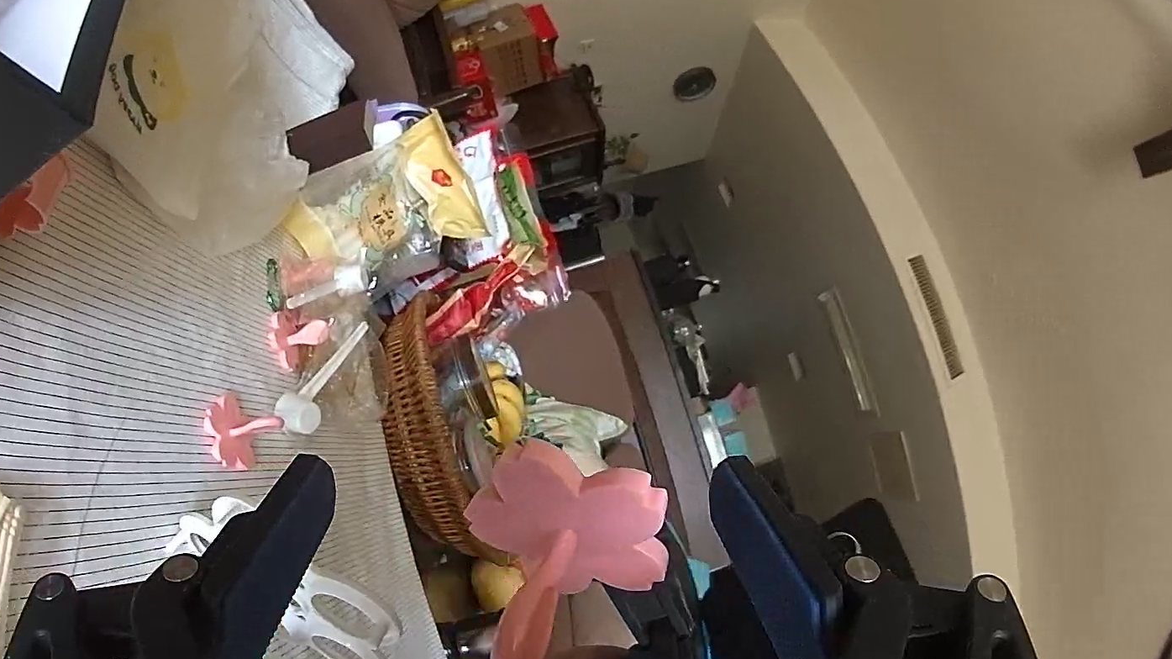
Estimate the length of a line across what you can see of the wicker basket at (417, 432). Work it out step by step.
Real size ≈ 25.9 cm
Edge pixels: (397, 316), (458, 552)
Apparent size = √((458 − 397)² + (552 − 316)²) = 244 px
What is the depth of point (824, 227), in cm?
263.8
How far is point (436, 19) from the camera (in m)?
1.59
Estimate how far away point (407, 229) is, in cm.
48.6
